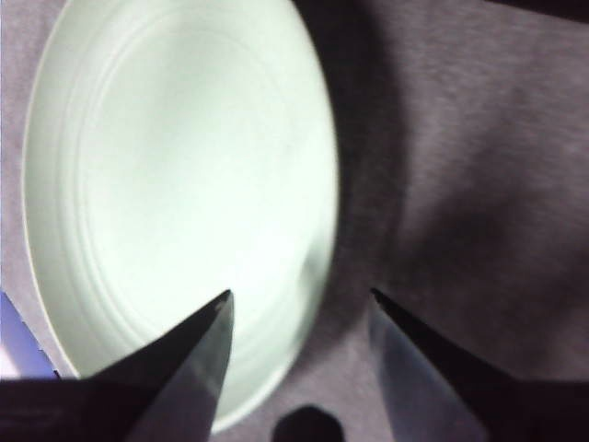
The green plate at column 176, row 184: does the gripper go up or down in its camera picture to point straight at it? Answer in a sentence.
That's a move up.
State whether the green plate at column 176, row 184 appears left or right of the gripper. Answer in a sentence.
Pretty sure it's left.
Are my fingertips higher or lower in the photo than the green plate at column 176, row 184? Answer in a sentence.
In the photo, the fingertips appear lower than the green plate at column 176, row 184.
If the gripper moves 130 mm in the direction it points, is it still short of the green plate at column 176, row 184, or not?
no
